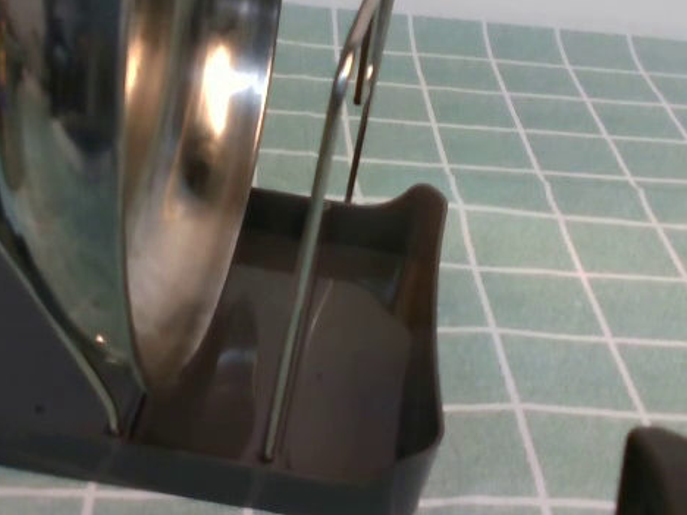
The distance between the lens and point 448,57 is 56.0 centimeters.
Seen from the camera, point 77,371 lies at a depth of 32.4 centimeters.
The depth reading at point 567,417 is 34.6 centimeters.
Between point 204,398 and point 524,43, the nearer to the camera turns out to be point 204,398.
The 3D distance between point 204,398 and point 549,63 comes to 35.8 centimeters.
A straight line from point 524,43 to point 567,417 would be 32.1 centimeters long.
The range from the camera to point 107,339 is 20.3 centimeters.
